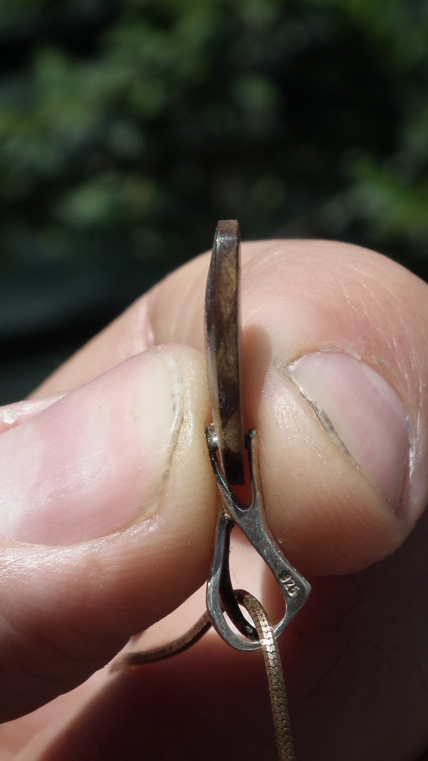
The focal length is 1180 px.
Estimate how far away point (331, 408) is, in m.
0.08
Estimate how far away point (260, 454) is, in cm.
8.2
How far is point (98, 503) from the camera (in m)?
0.08
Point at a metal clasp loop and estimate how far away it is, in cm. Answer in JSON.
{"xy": [260, 545], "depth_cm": 8.1}
